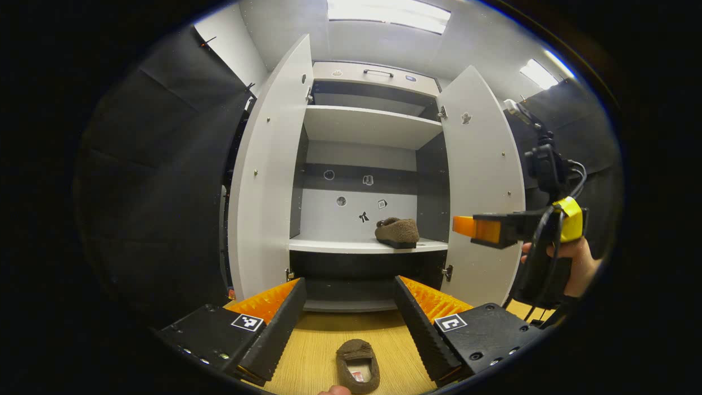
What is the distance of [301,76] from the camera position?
0.355m

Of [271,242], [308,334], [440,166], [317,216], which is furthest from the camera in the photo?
[317,216]

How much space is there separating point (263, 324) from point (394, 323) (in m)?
0.569

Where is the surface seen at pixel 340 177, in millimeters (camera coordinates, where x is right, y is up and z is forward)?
(-42, 92, 726)

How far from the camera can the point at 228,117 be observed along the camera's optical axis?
0.831 metres

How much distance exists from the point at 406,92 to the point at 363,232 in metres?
0.658

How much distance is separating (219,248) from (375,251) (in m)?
0.928

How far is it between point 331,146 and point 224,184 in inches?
28.19

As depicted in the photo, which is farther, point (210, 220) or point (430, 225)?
point (210, 220)

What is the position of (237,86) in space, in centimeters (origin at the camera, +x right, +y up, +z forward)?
(-76.7, 86.2, 80.5)

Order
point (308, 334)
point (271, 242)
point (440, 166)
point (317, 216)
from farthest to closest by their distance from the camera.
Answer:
point (317, 216), point (440, 166), point (308, 334), point (271, 242)

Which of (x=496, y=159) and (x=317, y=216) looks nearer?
(x=496, y=159)

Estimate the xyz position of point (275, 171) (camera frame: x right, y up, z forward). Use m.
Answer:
(-0.137, 0.055, 0.304)

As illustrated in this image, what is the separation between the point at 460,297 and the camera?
1.080ft

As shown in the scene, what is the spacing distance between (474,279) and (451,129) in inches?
19.02

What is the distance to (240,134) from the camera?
100.3cm

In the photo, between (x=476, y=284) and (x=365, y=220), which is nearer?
(x=476, y=284)

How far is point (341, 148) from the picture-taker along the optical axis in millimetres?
729

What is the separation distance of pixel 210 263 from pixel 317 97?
42.58 inches

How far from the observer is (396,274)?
65.9cm

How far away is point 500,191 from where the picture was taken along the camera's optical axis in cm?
27.9

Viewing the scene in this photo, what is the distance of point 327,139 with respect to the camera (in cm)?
71.7

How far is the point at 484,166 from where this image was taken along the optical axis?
331 mm
